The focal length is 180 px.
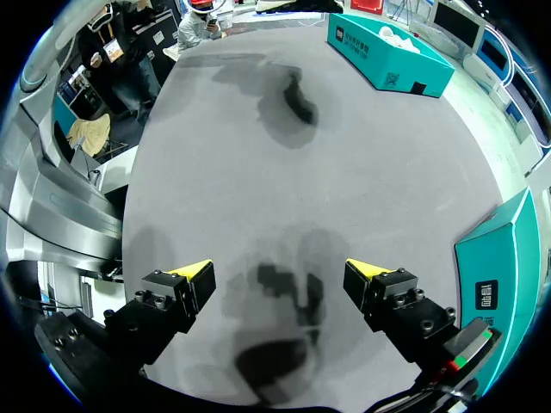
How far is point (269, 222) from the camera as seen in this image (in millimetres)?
255

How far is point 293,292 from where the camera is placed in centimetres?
21.6

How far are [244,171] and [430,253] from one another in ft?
1.111

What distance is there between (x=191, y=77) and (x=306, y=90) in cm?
37.9

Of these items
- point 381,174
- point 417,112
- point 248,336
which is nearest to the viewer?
point 248,336

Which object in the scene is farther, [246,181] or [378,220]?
[246,181]

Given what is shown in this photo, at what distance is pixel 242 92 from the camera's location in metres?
0.375

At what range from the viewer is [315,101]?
1.134 feet

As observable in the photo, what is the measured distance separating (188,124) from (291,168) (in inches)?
10.15

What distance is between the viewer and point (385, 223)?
0.788 ft

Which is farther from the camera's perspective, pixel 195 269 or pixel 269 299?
pixel 269 299

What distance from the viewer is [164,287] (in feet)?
0.201

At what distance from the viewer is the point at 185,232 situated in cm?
25.6

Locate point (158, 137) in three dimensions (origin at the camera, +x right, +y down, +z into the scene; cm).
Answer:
(-28.5, -14.3, 34.6)

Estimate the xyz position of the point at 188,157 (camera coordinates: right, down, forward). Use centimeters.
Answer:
(-17.2, -7.8, 31.2)

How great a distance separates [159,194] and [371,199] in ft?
1.196

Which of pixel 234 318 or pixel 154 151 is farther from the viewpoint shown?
pixel 154 151

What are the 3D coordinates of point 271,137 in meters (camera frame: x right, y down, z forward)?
(-0.014, -0.108, 0.313)

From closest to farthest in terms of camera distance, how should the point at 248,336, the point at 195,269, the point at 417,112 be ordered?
the point at 195,269
the point at 248,336
the point at 417,112

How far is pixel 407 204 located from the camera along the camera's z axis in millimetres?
247

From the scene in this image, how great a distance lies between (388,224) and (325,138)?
0.181 m

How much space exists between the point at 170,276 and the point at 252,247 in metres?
0.174

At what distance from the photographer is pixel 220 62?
46.4 centimetres
